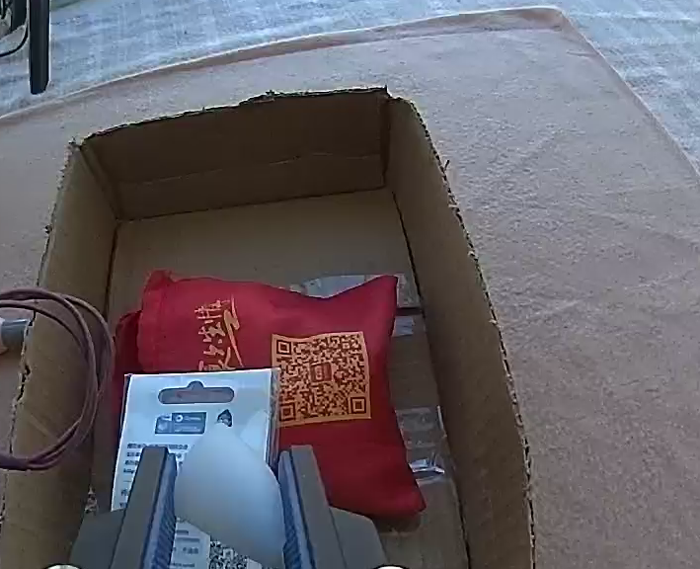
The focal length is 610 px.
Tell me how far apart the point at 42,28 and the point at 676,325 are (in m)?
0.48

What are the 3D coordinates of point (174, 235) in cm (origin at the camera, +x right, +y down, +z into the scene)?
(-9.4, -2.7, 32.0)

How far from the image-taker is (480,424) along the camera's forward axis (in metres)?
0.22

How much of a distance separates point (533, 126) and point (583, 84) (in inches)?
2.86

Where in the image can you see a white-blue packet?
[194, 414]

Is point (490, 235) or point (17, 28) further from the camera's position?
point (17, 28)

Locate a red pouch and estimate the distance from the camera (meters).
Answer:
(272,355), 0.222 meters

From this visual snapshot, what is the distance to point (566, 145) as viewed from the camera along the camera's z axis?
0.36 meters

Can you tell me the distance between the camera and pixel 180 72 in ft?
1.38

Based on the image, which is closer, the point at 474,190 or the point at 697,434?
the point at 697,434

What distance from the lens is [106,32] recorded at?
0.48 metres

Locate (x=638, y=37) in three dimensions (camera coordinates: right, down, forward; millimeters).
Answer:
(256, -208, 453)

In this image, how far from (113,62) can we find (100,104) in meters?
0.06

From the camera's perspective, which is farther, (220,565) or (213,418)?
(213,418)

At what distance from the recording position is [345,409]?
21.5cm

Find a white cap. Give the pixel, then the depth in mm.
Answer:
(233, 498), 116 mm

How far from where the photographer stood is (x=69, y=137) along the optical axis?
0.38m

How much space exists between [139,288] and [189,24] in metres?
0.28

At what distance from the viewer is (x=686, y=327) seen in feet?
0.94

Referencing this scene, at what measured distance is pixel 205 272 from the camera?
12.03 inches
